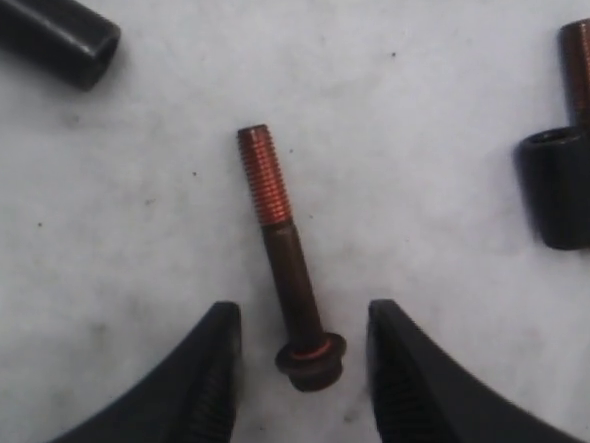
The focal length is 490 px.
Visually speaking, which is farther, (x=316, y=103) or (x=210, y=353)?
(x=316, y=103)

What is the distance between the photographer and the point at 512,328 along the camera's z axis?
16.4 centimetres

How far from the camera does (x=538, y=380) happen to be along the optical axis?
17.0cm

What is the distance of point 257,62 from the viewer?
131 millimetres

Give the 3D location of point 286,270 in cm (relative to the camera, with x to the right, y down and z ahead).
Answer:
(-0.2, 1.3, 13.4)

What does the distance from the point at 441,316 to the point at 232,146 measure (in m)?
0.085

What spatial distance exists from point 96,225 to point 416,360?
0.088 m

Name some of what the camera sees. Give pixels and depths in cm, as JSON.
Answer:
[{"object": "sleeve", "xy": [49, 27], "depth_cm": 10.6}, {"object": "bolt", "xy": [289, 272], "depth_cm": 13.4}, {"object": "bench", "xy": [434, 82], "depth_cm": 14.2}]

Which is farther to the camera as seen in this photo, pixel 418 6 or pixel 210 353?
pixel 418 6

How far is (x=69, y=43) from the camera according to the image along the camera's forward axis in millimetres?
108

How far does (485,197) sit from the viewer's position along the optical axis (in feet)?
0.500

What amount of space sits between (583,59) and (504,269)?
0.067 meters

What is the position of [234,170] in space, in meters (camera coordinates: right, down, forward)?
(-0.017, -0.014, 0.135)

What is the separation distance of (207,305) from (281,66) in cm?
7.0

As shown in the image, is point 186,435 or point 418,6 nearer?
point 186,435

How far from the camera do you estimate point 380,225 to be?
147 millimetres

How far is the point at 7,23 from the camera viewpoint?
105 mm

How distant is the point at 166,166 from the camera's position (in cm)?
13.1
